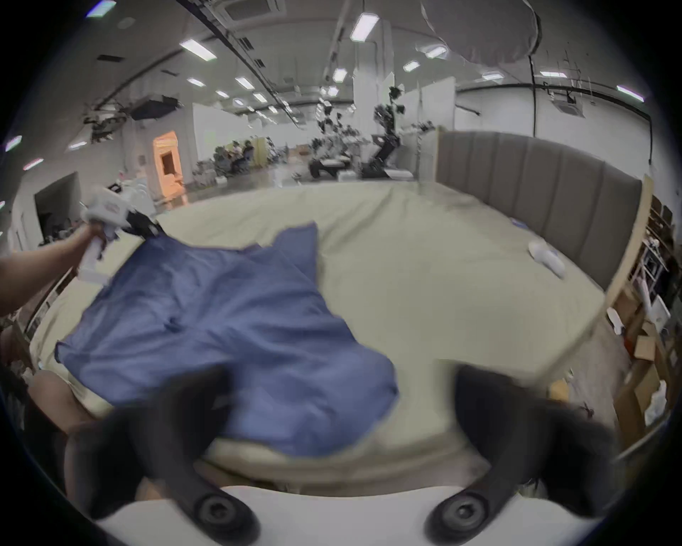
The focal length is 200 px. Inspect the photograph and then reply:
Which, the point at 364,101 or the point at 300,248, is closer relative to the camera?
the point at 300,248

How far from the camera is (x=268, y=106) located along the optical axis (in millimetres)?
5691

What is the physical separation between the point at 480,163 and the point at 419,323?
921 mm

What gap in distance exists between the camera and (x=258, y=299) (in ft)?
0.835

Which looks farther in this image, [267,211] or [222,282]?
[267,211]

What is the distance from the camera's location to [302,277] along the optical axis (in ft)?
0.957

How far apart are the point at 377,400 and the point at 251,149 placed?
26.083ft

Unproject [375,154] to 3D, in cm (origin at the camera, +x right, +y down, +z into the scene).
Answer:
(47.3, -162.1, 243.9)

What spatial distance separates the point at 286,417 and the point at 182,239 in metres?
0.616

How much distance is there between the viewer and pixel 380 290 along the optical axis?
297mm

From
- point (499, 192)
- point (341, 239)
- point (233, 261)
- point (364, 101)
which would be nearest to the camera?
point (233, 261)

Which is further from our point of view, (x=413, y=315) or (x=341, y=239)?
(x=341, y=239)

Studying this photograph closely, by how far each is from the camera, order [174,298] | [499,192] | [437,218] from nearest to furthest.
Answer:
[174,298]
[437,218]
[499,192]

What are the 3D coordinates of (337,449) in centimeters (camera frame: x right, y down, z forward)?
(-0.3, 14.5, 12.6)

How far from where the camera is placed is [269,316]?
23.1 centimetres

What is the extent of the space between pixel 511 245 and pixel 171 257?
0.888 meters

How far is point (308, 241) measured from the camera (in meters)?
0.385

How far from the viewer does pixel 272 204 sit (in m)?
0.708

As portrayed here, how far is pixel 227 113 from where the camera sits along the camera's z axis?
17.528 feet

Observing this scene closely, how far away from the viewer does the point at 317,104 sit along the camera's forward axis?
19.575 feet

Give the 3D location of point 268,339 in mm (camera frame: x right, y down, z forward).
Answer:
(-80, 73, 206)

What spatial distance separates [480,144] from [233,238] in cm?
107.1

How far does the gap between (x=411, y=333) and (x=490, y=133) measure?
3.174 feet
